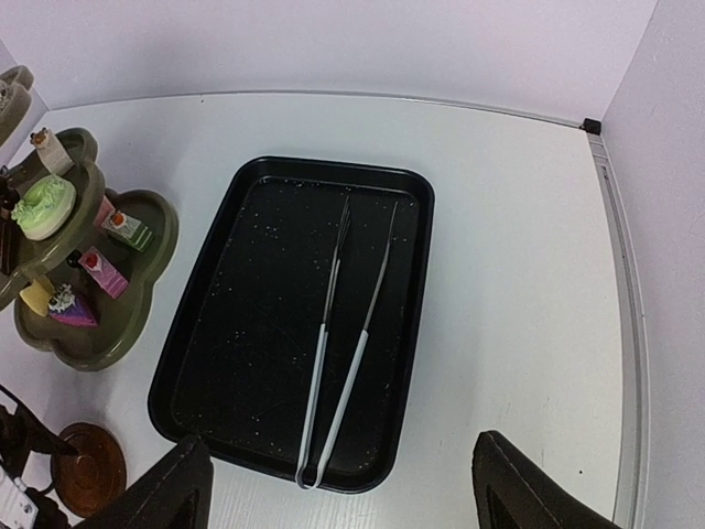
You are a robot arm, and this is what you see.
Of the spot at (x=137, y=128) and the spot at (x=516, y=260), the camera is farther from the spot at (x=137, y=128).
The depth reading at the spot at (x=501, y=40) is 16.7 inches.
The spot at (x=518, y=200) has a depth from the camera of 16.7 inches.
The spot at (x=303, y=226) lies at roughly 16.9 inches from the camera.
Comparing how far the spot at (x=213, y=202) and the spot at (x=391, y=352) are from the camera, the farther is the spot at (x=213, y=202).
